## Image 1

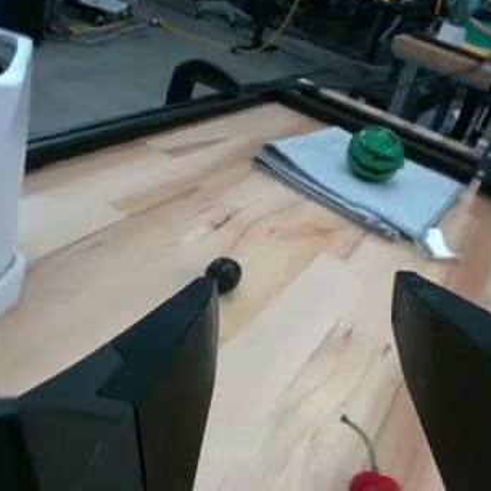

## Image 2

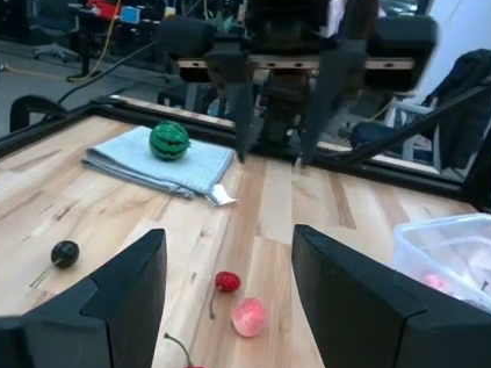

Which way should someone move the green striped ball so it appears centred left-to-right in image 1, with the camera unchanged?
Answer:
left
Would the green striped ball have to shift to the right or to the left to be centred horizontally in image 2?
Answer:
right
